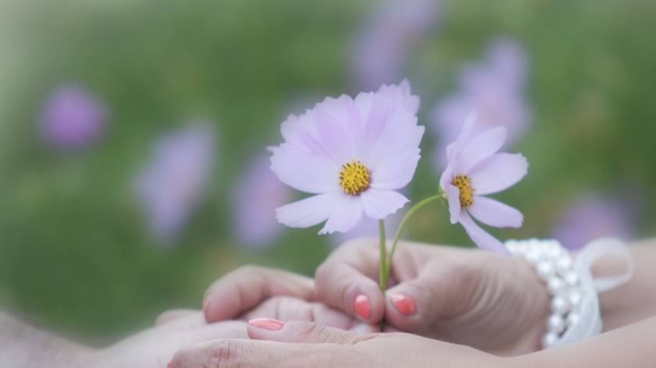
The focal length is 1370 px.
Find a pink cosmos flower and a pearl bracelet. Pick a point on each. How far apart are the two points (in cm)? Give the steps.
Pink cosmos flower: pixel (349, 158), depth ≈ 54.9 cm
Pearl bracelet: pixel (572, 284), depth ≈ 69.9 cm
Gap in the image plane ≈ 12.4 cm
Depth gap = 69.9 − 54.9 = 15.0 cm
Total distance = √(gap in the image plane² + depth gap²) = √(12.4² + 15.0²) = 19.5 cm
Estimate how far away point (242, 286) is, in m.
0.68
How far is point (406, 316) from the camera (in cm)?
62.9
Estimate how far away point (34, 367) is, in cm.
67.5
